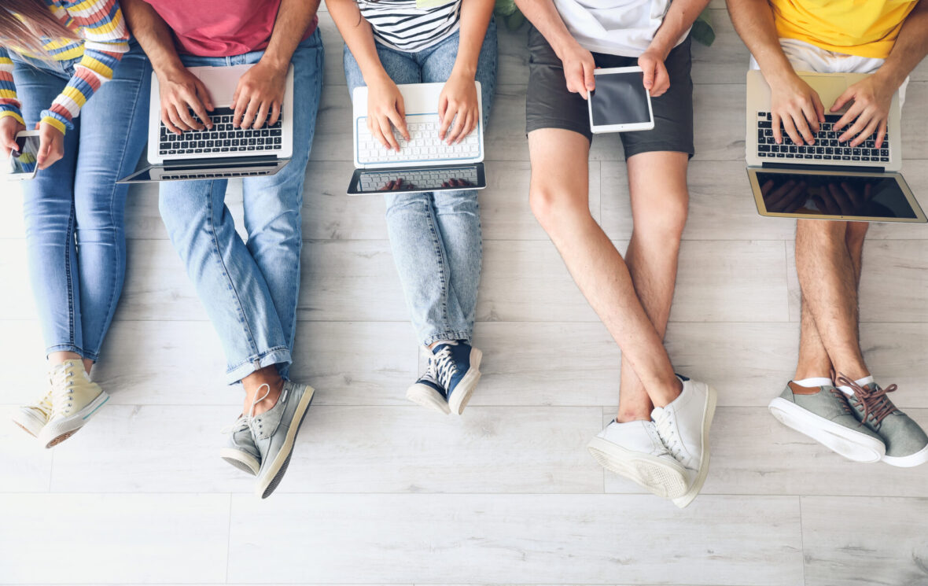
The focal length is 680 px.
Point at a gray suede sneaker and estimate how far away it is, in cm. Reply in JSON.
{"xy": [278, 435], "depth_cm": 149.5}
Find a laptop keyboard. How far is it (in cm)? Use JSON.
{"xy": [820, 145], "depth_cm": 146.8}
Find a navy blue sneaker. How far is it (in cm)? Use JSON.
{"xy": [457, 371], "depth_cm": 148.0}
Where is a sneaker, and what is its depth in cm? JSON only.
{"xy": [687, 432], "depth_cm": 144.5}
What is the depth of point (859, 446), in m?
1.472
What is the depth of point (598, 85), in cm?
145.6
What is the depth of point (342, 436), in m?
1.606
